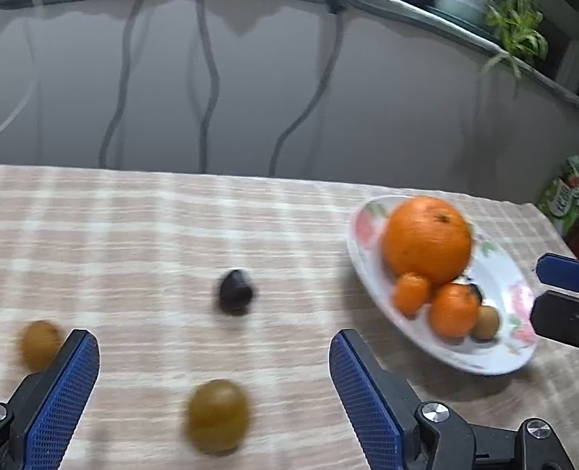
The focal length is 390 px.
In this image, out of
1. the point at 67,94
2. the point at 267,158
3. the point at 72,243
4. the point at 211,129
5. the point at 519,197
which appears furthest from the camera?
the point at 519,197

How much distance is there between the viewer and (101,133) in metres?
0.45

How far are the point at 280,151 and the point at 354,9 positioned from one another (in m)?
0.23

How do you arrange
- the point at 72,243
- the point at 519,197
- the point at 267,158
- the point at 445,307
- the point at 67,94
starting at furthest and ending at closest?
the point at 519,197, the point at 267,158, the point at 67,94, the point at 445,307, the point at 72,243

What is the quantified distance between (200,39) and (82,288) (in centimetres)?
33.9

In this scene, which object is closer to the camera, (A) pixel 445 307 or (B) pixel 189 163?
(A) pixel 445 307

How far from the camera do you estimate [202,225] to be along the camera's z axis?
0.908 feet

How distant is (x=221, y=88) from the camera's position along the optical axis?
1.520 ft

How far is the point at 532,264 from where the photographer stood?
39.6cm

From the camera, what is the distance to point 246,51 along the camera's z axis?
43.9 cm

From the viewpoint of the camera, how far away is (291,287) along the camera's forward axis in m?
0.26

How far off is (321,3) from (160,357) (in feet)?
1.43

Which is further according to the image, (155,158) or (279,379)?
(155,158)

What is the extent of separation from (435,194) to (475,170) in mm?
342

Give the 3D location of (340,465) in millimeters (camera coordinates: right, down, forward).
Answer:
(31, 115, 170)

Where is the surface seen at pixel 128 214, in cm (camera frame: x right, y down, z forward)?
(-11.5, -1.5, 26.0)

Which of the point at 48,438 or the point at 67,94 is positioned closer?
the point at 48,438

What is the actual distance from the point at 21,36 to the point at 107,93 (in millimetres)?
136

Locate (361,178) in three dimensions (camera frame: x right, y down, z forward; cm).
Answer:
(12.2, -9.3, 63.4)

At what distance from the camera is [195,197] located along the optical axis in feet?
0.98

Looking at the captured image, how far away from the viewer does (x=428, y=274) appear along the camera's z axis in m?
0.26

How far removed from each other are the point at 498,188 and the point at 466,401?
683 millimetres

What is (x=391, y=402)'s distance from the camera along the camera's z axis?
83 millimetres
